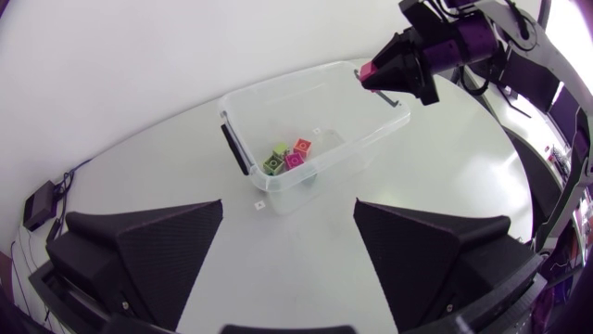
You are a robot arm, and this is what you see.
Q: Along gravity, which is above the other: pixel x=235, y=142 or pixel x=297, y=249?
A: pixel x=235, y=142
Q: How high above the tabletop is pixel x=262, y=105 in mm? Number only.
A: 138
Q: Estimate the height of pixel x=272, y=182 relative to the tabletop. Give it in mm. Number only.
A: 173
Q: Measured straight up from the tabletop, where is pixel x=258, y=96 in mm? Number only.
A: 159
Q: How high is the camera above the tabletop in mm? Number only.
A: 378
